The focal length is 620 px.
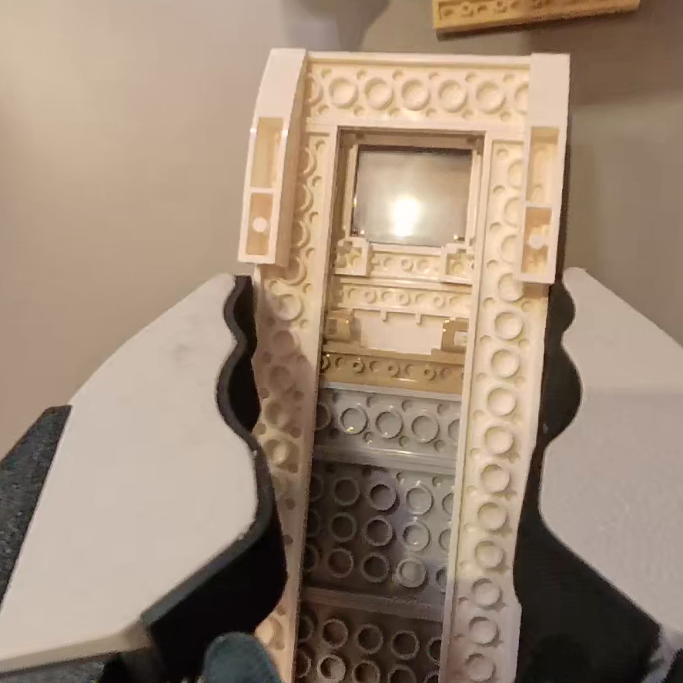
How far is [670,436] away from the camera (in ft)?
0.263

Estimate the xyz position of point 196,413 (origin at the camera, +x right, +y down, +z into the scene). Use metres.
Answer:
(-0.020, 0.010, 0.091)

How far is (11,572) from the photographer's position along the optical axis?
0.236ft

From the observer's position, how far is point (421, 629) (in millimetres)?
136

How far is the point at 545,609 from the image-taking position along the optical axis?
0.073m

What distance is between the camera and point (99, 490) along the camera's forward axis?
8.0 centimetres

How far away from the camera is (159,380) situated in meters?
0.097

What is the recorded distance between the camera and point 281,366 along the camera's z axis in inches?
5.46

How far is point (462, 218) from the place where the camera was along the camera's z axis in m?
0.138

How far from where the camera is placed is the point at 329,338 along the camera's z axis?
14.1cm
